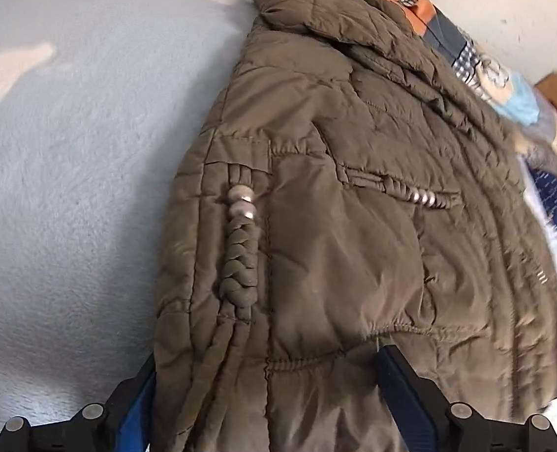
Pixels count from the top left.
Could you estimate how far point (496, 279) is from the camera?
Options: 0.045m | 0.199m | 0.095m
0.199m
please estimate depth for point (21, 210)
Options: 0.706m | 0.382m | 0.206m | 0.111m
0.111m
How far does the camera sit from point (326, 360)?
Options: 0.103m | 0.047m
0.103m
